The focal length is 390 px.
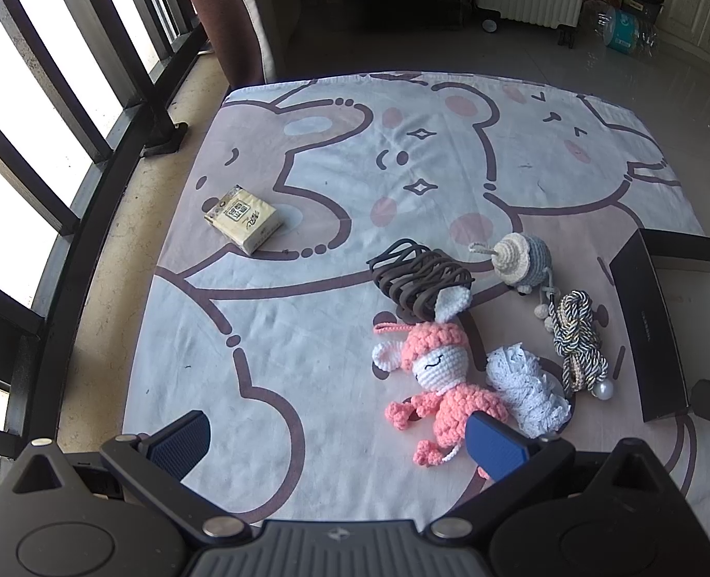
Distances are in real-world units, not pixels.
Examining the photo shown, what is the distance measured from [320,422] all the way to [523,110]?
51.0 centimetres

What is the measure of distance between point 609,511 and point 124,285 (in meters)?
0.559

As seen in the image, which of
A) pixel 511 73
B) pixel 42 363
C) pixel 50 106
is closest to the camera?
pixel 42 363

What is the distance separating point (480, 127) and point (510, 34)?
86.4 cm

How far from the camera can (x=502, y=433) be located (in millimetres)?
109

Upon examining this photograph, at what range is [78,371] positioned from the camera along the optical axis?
410 millimetres

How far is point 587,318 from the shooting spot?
30.4cm

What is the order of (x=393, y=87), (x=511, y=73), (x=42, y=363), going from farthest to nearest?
(x=511, y=73) → (x=393, y=87) → (x=42, y=363)

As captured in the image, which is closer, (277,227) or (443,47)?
(277,227)

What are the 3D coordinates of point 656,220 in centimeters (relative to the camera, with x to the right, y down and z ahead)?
(40.0, -10.2, 39.3)

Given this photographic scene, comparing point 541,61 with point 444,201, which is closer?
point 444,201

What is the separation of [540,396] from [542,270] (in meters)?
0.116

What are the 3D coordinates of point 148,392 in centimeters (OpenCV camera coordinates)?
(-20.8, 10.1, 33.9)

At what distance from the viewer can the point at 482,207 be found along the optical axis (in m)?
0.405

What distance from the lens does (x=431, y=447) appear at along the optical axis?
0.278m

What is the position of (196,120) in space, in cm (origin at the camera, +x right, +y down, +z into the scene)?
(-29.8, -33.0, 64.9)

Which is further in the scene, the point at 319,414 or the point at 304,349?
the point at 304,349

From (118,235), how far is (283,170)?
289 mm

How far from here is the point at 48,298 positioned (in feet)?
1.106

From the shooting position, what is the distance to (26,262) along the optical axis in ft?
1.100

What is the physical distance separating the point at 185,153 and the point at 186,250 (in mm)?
273

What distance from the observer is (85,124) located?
389 millimetres

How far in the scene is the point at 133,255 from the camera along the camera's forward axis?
0.493 metres
